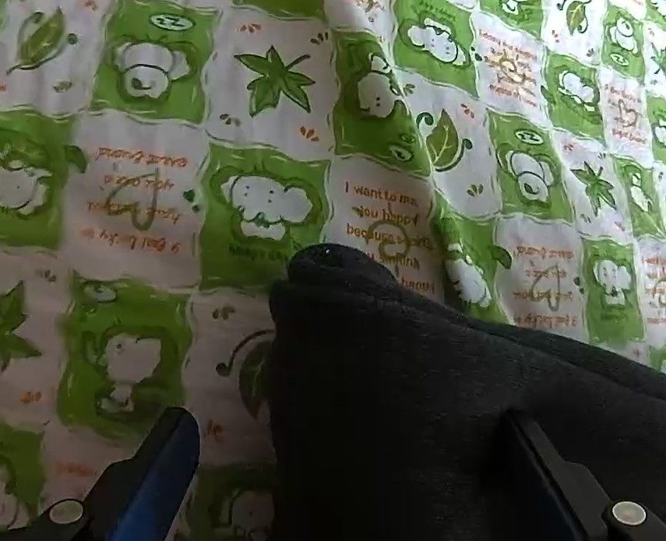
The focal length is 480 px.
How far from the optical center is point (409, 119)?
0.483 feet

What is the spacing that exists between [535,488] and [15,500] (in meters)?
0.138

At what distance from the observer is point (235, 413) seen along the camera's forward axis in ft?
0.437

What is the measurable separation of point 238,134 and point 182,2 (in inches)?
2.14

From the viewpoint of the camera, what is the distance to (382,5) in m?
0.165

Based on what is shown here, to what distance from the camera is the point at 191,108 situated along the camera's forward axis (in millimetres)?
141

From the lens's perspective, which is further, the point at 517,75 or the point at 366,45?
the point at 517,75

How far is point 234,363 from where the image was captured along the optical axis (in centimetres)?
13.6

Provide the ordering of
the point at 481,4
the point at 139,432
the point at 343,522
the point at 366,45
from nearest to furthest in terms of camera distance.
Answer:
the point at 343,522 < the point at 139,432 < the point at 366,45 < the point at 481,4

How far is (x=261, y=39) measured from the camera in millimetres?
149

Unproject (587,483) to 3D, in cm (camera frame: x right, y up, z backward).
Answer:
(5.0, -4.2, -7.8)

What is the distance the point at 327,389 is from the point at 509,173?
11.8 cm

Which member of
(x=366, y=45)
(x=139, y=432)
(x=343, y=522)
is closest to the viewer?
(x=343, y=522)

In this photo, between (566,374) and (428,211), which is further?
(428,211)

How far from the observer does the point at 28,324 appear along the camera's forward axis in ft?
0.389

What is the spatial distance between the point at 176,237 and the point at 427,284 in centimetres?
8.1

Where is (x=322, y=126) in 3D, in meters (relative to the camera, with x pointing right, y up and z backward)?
(-0.003, 0.047, -0.153)

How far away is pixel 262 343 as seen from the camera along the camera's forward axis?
0.140m

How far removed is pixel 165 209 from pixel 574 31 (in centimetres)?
21.4

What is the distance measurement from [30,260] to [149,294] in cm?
3.9

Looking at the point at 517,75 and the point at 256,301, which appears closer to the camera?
the point at 256,301

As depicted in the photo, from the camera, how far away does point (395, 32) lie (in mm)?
166

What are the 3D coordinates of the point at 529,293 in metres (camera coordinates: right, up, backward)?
(0.073, -0.008, -0.169)
